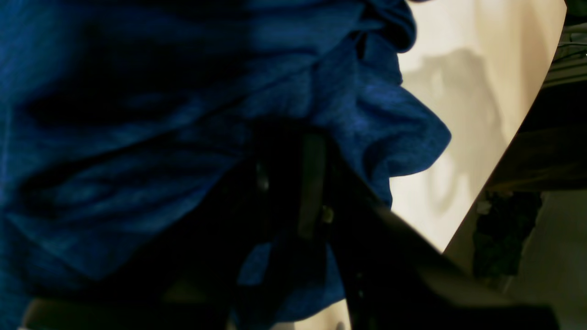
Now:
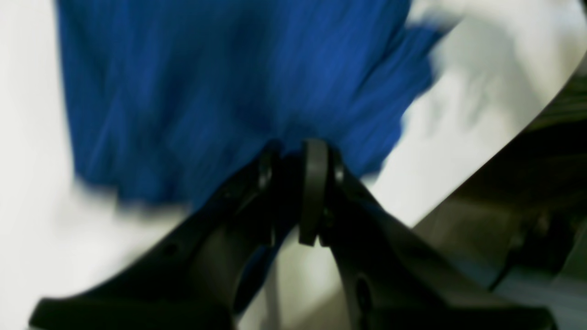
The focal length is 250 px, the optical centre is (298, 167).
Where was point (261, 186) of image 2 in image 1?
on the gripper
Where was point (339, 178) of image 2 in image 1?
on the gripper
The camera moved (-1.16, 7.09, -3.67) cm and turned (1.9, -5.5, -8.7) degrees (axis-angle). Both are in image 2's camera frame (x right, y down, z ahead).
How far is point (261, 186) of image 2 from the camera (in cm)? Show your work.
Same point in image 1: it moves with the camera, so can't triangulate
Depth by eye ≈ 8.9 cm
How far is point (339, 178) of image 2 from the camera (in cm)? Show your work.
Same point in image 1: it moves with the camera, so can't triangulate
Depth by eye ≈ 9.1 cm
